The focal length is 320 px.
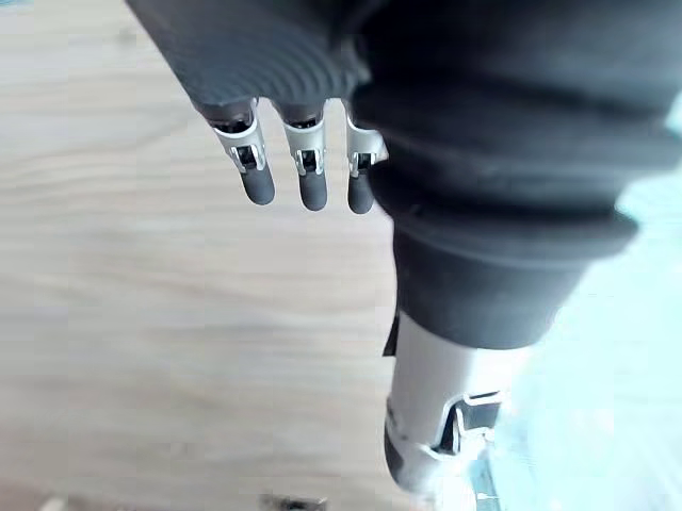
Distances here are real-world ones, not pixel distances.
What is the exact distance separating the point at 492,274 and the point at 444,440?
55mm

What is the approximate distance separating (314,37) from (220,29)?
1.6cm

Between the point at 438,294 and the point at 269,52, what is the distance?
0.05 m

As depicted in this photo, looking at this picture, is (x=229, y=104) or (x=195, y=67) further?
(x=229, y=104)

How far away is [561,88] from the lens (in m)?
0.03

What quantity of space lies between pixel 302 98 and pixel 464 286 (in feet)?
0.17

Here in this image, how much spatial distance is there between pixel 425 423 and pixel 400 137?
6.7 centimetres

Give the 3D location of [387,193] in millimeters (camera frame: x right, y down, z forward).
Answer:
(7, -14, 61)

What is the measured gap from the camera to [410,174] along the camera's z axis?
0.05 m

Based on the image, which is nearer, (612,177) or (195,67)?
(612,177)

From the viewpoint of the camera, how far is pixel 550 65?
3.1cm

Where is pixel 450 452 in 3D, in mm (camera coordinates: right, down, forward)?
(26, 49, 85)

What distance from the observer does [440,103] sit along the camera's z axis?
35mm

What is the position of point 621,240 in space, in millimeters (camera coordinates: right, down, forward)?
(45, -4, 55)

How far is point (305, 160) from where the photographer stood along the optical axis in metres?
0.14

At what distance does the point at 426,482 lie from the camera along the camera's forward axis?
9.8 centimetres

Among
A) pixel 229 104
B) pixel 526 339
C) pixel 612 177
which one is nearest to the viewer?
pixel 612 177

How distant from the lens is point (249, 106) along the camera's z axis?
0.10m

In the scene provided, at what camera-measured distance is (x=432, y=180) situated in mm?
44

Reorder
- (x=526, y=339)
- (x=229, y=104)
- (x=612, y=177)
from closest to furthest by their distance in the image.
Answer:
(x=612, y=177) → (x=526, y=339) → (x=229, y=104)

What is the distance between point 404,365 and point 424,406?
12 millimetres

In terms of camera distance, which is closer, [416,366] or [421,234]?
[421,234]

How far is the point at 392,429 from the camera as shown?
0.296ft
